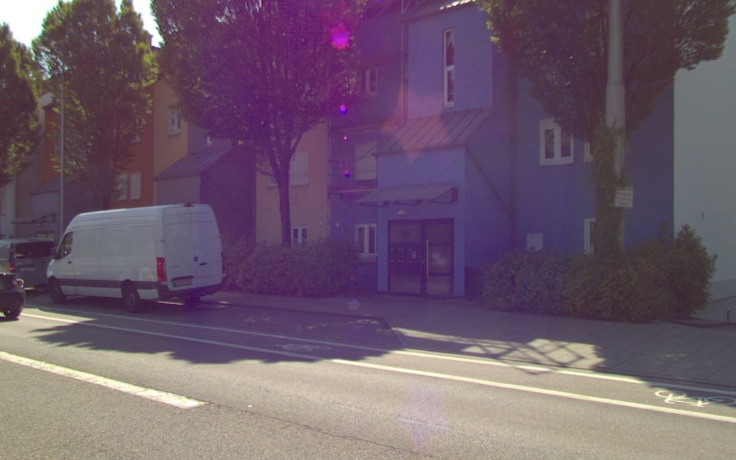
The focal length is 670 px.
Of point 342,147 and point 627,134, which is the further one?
point 342,147

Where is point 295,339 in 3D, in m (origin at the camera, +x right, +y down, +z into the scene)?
(-1.32, 1.96, 12.14)

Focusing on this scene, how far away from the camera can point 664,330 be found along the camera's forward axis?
40.2 feet

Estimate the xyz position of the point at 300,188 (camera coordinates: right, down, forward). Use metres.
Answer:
(-2.51, -1.47, 24.51)

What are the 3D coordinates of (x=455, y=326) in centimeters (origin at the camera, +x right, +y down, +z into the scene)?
(171, 184, 1312)

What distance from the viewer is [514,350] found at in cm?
1074

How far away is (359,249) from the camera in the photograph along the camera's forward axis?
18.8 m

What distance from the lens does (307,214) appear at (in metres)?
24.3

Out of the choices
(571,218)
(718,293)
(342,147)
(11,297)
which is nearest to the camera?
(11,297)

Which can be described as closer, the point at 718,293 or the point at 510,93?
the point at 718,293

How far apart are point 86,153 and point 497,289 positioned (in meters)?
18.4

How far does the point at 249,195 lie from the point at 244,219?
98 cm

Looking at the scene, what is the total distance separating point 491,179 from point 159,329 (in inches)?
368

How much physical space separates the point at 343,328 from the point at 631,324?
219 inches

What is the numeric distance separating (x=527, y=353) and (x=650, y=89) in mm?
9288

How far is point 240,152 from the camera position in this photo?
25.6 meters

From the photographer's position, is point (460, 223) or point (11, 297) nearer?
point (11, 297)

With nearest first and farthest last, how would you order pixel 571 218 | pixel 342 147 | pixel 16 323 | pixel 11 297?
1. pixel 11 297
2. pixel 16 323
3. pixel 571 218
4. pixel 342 147

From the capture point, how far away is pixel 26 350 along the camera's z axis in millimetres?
9181

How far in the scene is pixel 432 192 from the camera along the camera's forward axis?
56.8 ft

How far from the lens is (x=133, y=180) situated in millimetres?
31867

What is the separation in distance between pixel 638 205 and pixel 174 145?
21.7m

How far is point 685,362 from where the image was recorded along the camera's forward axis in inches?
378
